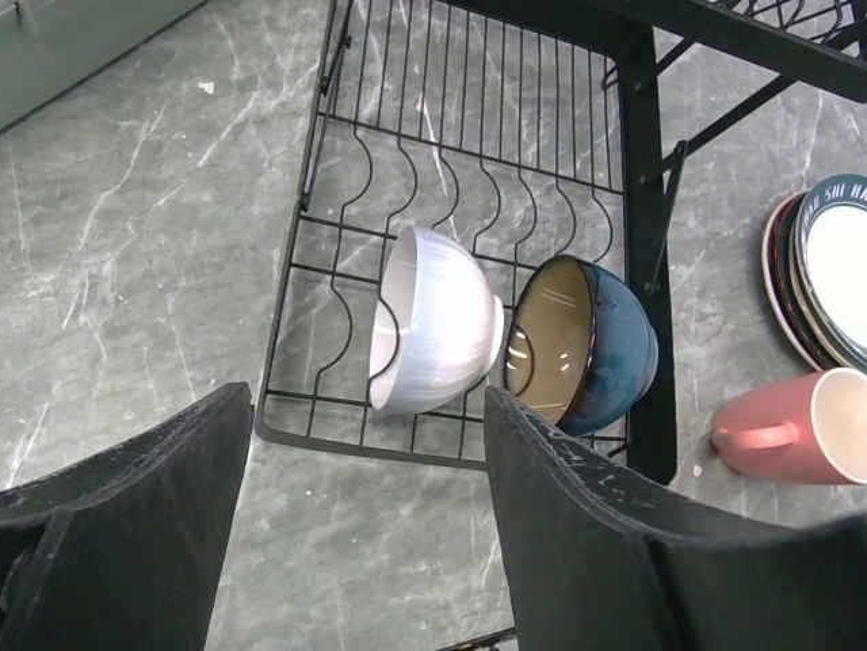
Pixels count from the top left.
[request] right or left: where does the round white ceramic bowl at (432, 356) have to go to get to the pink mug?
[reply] Right.
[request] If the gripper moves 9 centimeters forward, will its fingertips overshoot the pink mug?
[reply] No.
